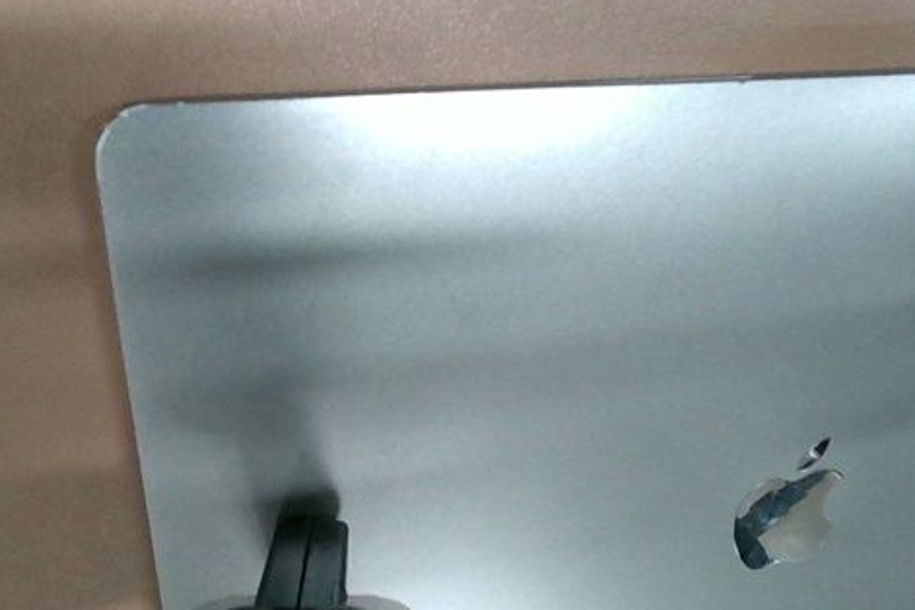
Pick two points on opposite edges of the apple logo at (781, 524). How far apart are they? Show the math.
Physical span: about 3.3 cm
Edges: (738, 557), (838, 483)
Apparent span = sqrt((838 - 738)^2 + (557 - 483)^2) = 124 px
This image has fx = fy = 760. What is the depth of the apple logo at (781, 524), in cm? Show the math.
Distance from the camera = focal length * physical span / apparent span = 760 * 3.3 / 124 = 20.2 cm
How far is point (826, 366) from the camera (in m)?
0.185
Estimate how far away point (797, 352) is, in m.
0.181
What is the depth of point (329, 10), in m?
0.131
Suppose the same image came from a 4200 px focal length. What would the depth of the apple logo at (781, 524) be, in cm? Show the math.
Distance from the camera = focal length * physical span / apparent span = 4200 * 3.3 / 124 = 111.8 cm
